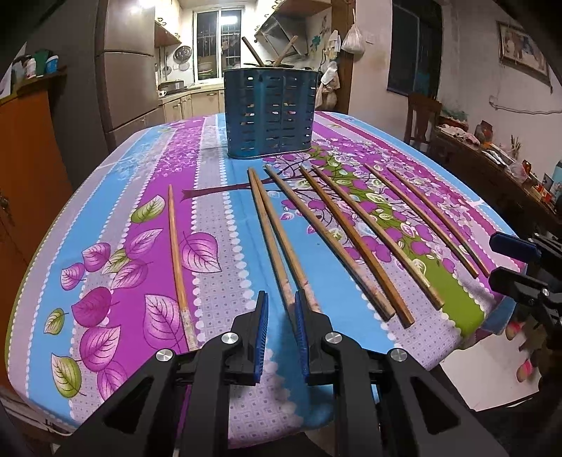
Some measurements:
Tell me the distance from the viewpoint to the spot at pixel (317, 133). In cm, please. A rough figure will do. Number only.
45
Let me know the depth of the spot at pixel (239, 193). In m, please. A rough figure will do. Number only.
0.24
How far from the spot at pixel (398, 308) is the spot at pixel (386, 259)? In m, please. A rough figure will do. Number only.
0.05
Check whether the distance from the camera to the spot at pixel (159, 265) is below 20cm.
Yes.
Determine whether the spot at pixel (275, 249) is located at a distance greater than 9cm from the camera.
Yes.
